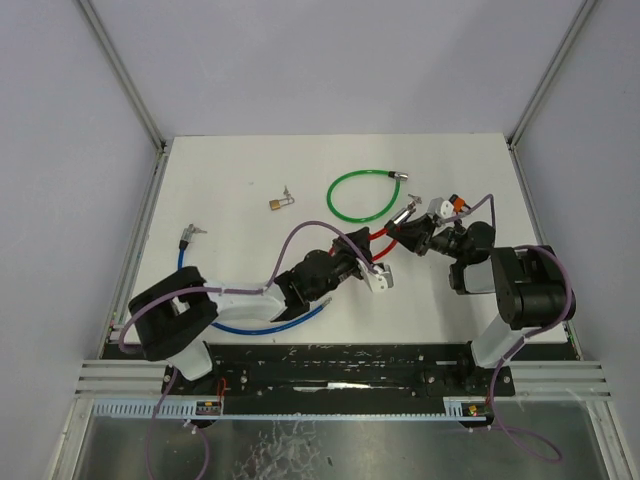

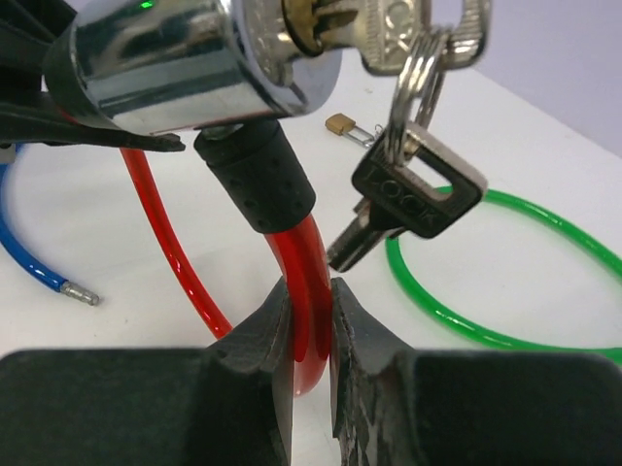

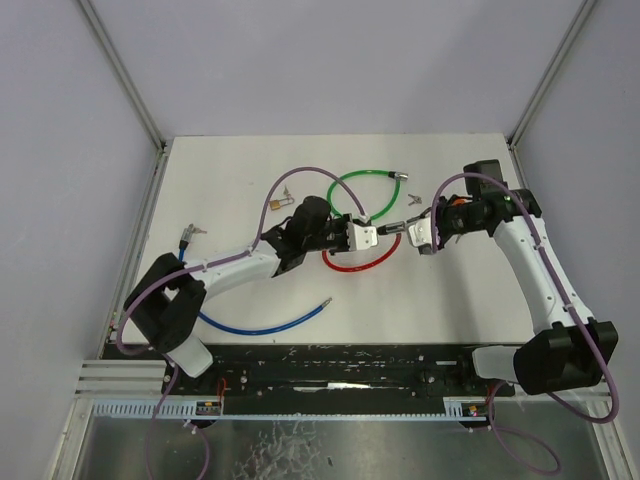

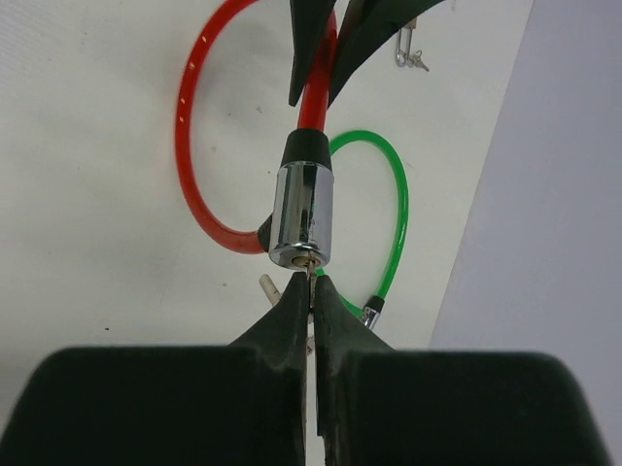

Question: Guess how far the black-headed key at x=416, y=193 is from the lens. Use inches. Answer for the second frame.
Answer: 3.5

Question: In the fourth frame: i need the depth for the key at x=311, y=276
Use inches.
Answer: 5.5

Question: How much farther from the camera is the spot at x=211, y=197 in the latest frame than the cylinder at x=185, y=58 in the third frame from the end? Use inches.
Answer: 10.9

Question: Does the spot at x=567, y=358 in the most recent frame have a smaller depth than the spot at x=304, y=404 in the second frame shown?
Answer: No.

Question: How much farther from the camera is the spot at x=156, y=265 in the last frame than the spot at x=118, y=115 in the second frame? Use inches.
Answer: 9.3

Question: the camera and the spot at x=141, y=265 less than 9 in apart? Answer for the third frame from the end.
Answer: No.

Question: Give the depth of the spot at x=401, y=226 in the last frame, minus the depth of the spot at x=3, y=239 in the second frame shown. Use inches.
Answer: 7.4

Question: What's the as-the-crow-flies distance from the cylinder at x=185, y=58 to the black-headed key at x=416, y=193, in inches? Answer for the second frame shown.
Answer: 2.2

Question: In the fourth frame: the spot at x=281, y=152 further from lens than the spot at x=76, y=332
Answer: Yes.

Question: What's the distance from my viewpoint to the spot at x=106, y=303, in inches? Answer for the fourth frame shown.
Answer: 12.0

